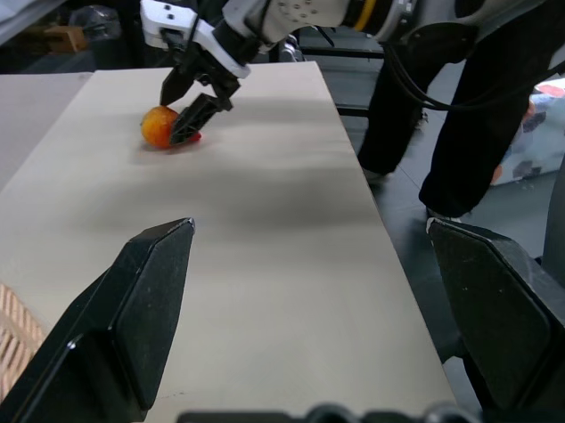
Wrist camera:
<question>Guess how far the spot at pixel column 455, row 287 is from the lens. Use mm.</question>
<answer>86 mm</answer>
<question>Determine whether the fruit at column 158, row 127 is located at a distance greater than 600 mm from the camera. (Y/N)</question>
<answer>N</answer>
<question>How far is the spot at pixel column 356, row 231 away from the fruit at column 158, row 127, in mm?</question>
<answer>255 mm</answer>
